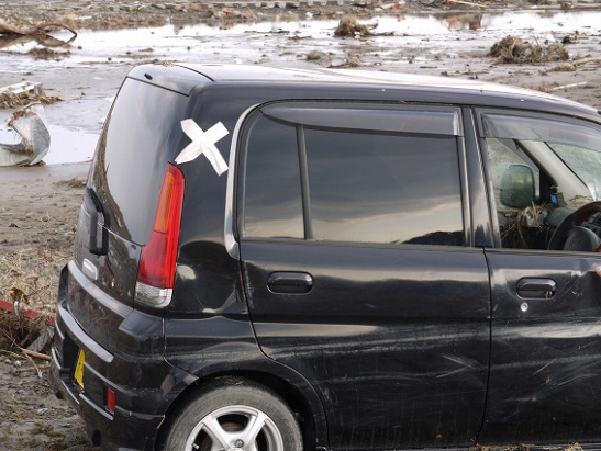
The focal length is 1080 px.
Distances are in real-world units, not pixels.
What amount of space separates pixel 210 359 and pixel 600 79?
17.4m

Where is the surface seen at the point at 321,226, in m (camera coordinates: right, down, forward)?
(0.08, 0.00, 4.17)

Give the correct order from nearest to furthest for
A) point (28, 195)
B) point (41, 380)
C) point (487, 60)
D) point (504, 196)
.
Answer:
point (504, 196) < point (41, 380) < point (28, 195) < point (487, 60)

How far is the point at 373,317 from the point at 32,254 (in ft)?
15.3

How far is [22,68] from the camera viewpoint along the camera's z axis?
2264 centimetres

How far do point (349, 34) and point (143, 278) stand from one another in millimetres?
28126

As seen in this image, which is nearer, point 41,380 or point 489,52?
point 41,380

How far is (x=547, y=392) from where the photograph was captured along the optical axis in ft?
14.5

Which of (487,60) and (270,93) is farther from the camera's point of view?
(487,60)

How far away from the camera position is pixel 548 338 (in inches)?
172

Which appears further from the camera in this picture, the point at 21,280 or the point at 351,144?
the point at 21,280

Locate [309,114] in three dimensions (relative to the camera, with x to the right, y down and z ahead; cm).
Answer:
(3, -43, 422)

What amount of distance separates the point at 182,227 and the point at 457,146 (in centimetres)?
120

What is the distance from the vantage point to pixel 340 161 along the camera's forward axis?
4.24m

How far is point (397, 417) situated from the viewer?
4303 mm

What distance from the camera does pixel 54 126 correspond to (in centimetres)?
1536

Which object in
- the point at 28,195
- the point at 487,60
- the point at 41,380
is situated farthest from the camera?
the point at 487,60

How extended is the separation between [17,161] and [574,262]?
942cm

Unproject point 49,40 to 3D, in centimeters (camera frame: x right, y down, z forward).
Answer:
(-679, -503, 2926)

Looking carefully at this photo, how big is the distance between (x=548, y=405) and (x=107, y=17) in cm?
3477

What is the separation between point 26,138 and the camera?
12.7 m

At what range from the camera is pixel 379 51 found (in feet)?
88.9

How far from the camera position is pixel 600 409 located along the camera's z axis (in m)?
4.52
